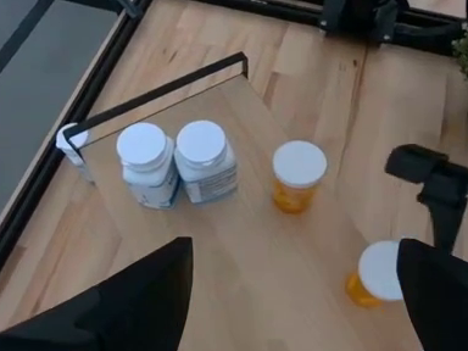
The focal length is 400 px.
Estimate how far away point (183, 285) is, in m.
0.095
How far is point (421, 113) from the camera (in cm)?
61.4
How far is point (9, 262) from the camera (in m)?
0.501
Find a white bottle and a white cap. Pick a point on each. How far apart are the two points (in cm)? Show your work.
White bottle: at (146, 146), depth ≈ 31.4 cm
White cap: at (297, 159), depth ≈ 32.9 cm
Offset in the image plane ≈ 12.2 cm
Depth offset = 32.9 − 31.4 = 1.5 cm
Total distance = √(offset in the image plane² + depth offset²) = √(12.2² + 1.5²) = 12.3 cm
